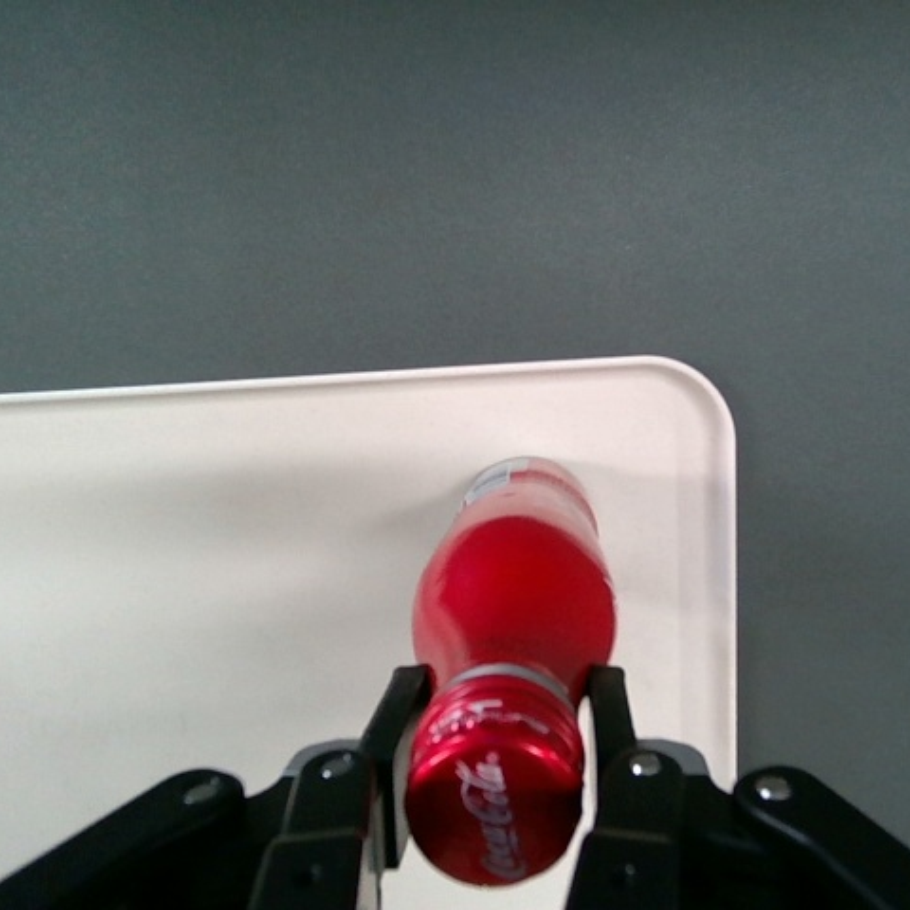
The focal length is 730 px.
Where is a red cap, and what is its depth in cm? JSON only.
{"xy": [495, 763], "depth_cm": 10.9}
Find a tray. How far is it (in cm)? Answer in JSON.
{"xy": [177, 567], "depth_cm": 28.9}
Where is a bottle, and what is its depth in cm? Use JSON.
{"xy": [512, 598], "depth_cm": 15.1}
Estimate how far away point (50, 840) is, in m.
0.309
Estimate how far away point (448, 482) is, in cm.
28.7
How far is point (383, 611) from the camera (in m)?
0.296
